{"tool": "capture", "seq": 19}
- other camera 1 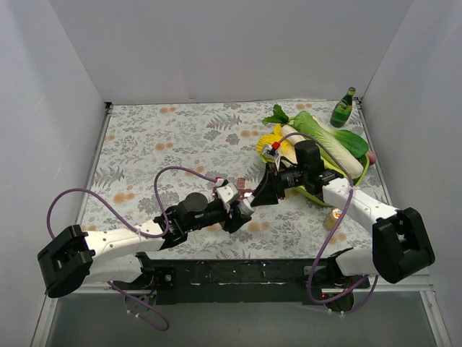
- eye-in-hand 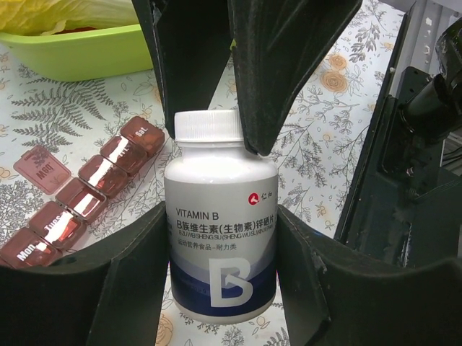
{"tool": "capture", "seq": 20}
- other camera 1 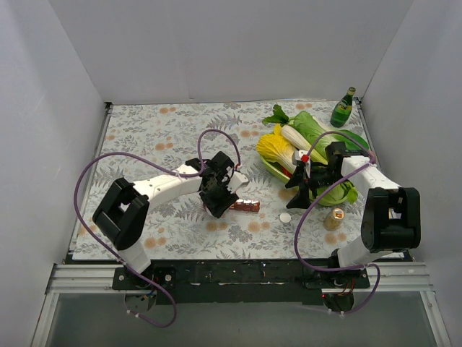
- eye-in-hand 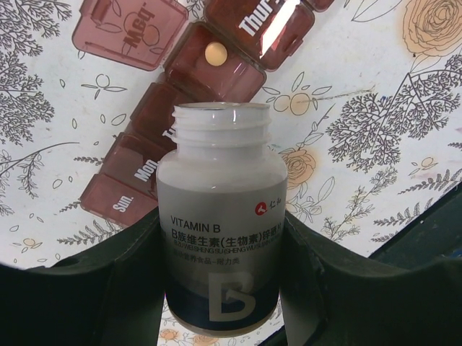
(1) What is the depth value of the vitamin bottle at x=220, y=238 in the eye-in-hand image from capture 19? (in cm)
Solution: I'd say 10.5 cm.
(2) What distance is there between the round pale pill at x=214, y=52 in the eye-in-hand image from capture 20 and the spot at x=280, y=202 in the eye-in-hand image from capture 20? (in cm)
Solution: That's roughly 7.6 cm.
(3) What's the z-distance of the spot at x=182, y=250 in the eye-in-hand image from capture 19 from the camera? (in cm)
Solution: About 11.1 cm from the camera.
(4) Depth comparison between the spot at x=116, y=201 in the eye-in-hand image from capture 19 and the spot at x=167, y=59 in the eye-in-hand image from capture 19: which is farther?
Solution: The spot at x=116, y=201 in the eye-in-hand image from capture 19, by depth.
